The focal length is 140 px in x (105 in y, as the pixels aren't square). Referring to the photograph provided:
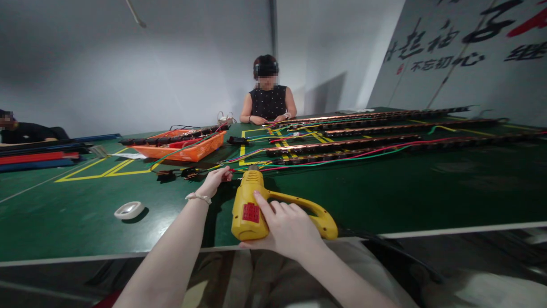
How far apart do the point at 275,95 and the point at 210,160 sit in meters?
1.012

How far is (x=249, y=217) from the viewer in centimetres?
23.5

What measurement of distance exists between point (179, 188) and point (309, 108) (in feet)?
9.644

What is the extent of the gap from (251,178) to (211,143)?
387 millimetres

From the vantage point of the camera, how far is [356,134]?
76.3 centimetres

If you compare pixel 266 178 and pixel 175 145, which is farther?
pixel 175 145

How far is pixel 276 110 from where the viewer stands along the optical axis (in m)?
1.288

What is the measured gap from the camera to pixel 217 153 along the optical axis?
26.11 inches

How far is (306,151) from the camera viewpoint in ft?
2.004

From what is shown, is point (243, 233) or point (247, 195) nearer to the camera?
point (243, 233)

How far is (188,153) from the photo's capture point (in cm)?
53.0

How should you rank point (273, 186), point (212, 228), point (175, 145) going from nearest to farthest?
point (212, 228) → point (273, 186) → point (175, 145)

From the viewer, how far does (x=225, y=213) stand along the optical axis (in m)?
0.322

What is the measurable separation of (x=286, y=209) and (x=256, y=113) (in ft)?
3.924

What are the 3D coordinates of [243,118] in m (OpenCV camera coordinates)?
(-0.262, -0.421, 1.246)

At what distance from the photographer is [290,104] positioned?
1279mm

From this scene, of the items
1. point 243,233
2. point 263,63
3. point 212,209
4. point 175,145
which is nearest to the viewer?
point 243,233

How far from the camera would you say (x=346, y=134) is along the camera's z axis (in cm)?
76.3

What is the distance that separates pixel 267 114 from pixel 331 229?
1.224 metres

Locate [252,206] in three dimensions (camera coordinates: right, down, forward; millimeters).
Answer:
(-38, 125, 252)

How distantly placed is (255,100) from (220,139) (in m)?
0.759

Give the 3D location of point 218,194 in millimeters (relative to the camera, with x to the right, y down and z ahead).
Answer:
(-149, 147, 376)

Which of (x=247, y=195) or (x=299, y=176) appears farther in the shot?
(x=299, y=176)
